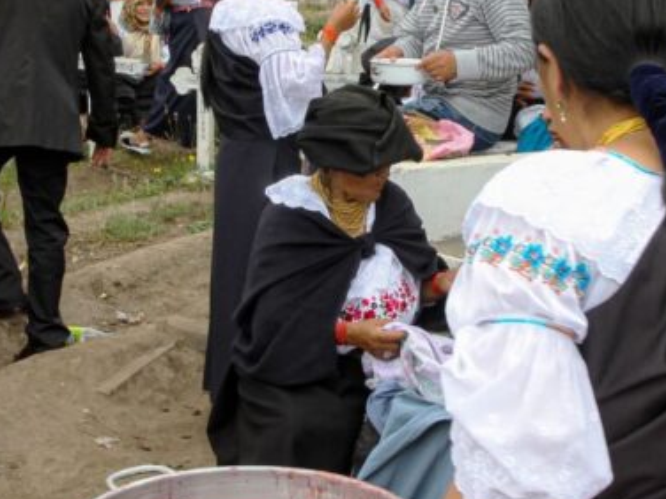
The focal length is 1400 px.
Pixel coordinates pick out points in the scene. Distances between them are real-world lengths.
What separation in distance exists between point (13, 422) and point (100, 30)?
2165mm

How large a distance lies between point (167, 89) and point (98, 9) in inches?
220

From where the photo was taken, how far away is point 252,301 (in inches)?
163

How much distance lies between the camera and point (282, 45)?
5048 millimetres

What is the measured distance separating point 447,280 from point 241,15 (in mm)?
1407

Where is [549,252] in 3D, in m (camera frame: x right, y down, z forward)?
(0.25, 0.00, 1.60)

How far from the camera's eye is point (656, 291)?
1.63 meters

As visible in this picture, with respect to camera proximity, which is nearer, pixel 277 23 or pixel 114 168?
pixel 277 23

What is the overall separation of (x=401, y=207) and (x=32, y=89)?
8.98 ft

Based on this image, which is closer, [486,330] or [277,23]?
[486,330]

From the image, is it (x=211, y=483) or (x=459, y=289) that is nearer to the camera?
(x=459, y=289)

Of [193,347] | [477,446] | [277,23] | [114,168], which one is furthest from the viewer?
[114,168]

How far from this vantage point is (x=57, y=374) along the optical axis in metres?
5.84

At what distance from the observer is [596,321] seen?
5.39ft

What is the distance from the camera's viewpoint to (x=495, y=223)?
64.4 inches

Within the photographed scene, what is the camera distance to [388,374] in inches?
159

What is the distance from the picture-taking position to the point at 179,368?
6103mm

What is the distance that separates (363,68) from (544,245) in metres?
4.34

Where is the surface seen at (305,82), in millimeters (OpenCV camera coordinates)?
(-98, -608, 5077)

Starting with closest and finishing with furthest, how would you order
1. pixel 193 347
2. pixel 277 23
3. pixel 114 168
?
pixel 277 23, pixel 193 347, pixel 114 168

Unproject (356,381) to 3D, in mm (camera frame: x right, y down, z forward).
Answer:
(73, 389, 4162)

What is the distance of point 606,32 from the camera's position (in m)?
1.74

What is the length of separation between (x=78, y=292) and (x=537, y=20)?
604cm
